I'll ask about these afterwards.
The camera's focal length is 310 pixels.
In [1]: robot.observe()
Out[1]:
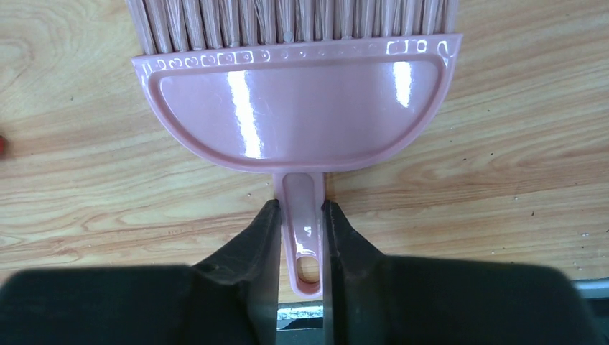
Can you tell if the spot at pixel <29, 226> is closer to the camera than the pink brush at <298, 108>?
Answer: No.
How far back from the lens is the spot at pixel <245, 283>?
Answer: Roughly 6.6 cm.
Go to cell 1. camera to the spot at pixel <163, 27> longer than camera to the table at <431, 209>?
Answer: No.
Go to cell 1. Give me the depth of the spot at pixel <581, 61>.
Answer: Roughly 10.9 cm.
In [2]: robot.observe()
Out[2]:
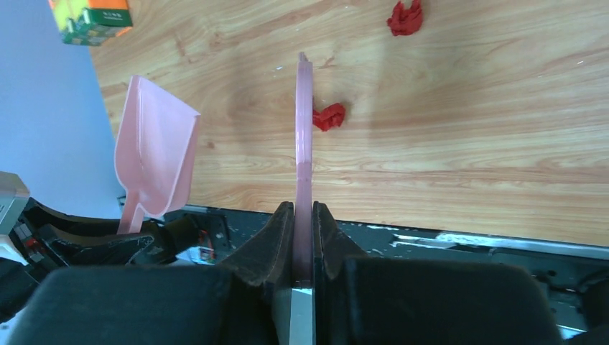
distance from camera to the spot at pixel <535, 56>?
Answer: Roughly 26.0 cm.
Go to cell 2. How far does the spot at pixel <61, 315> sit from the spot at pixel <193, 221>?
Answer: Roughly 61.2 cm.
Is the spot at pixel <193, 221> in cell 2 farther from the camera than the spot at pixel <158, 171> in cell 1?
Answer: Yes.
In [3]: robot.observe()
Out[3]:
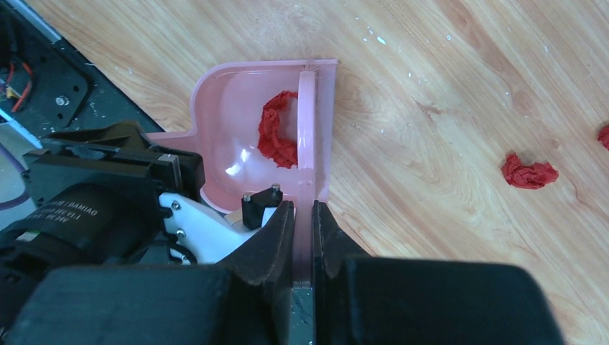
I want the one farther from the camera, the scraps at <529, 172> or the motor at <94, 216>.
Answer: The scraps.
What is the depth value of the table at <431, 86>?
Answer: Roughly 26.6 cm.
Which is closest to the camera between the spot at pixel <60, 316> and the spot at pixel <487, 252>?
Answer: The spot at pixel <60, 316>.
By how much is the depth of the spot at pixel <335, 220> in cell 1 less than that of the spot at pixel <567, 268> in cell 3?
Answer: 19.5 cm.
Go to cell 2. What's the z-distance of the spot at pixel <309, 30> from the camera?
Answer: Roughly 37.1 cm.
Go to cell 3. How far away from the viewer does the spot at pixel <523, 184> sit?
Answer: Roughly 26.6 cm.
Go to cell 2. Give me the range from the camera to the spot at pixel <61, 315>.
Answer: Roughly 3.1 cm.
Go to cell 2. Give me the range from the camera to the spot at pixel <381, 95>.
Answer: Roughly 34.3 cm.
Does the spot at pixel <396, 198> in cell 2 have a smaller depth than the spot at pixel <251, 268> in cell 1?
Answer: No.
